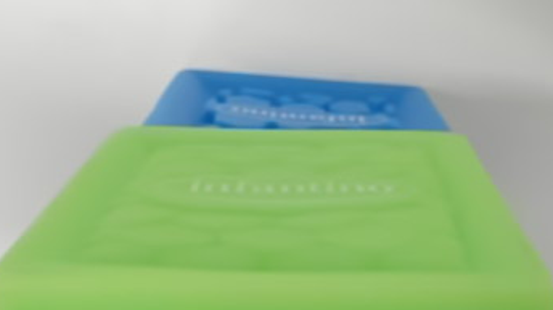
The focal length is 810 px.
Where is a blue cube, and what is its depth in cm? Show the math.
Pixel: (200, 98)
Opposite edges: (161, 96), (435, 109)
Size in pixels = sqrt((435 - 161)^2 + (109 - 96)^2) = 274 px
Real size ≈ 5.4 cm
Depth = focal length * real size / size in pixels = 810 * 5.4 / 274 = 16.0 cm
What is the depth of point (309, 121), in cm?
14.9
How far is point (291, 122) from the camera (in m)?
0.147
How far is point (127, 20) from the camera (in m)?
0.172
